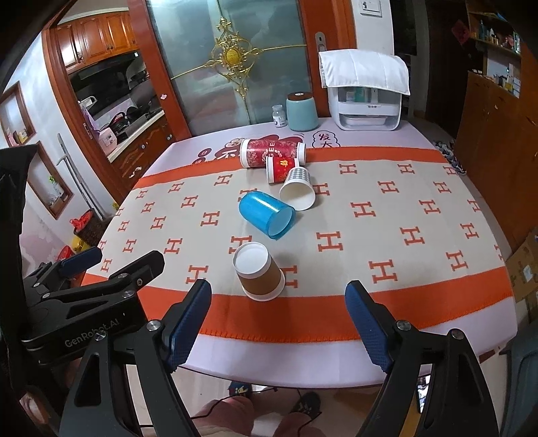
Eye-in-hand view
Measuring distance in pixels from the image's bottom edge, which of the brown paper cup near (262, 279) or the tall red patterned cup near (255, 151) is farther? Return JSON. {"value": "the tall red patterned cup"}
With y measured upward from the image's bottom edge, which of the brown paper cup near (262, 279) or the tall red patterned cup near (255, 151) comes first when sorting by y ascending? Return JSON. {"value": "the brown paper cup"}
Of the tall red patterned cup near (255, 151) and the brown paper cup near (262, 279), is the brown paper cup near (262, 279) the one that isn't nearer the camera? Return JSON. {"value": "no"}
